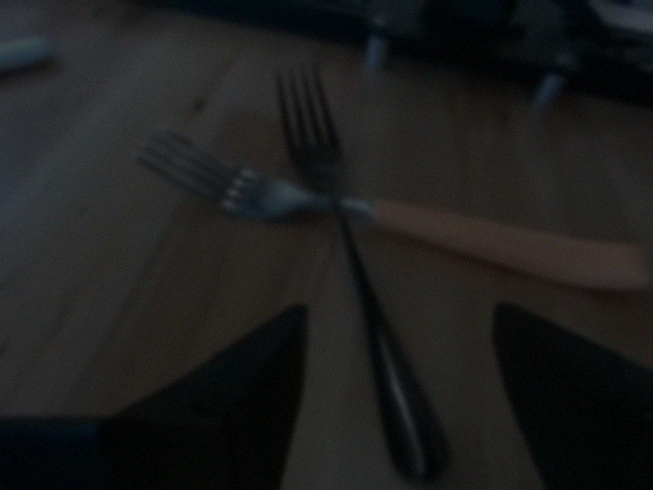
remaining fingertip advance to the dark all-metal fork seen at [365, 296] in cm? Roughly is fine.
4 centimeters.
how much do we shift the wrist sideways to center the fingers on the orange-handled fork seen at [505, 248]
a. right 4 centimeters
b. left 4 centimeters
a.
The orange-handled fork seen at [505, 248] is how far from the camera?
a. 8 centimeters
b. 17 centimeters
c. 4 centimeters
b.
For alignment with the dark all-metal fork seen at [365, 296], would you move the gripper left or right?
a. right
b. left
b.
